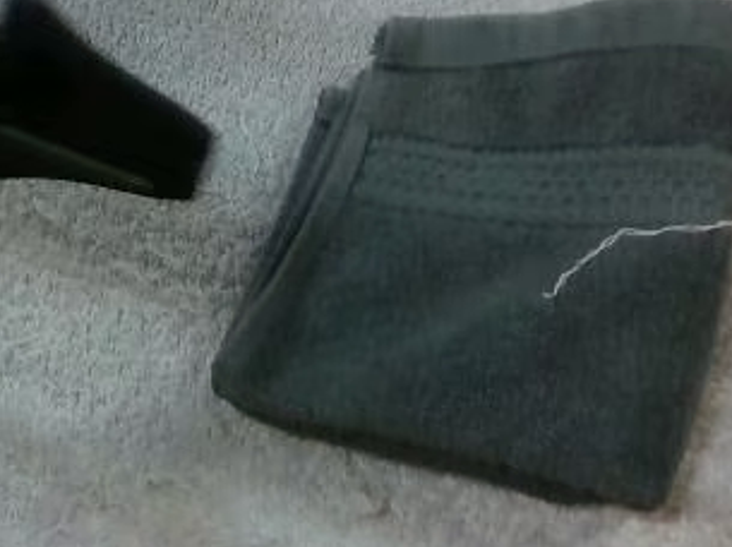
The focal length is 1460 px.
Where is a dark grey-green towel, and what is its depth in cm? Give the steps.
Position in the image: (495, 142)
Endpoints: (300, 160), (725, 271)
Span in pixels = √((725 − 300)² + (271 − 160)²) = 439 px
True span ≈ 14.3 cm
Depth = focal length × true span / span in pixels = 1460 × 14.3 / 439 = 47.6 cm
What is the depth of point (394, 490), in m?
0.45
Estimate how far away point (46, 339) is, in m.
0.53
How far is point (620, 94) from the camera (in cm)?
47.8
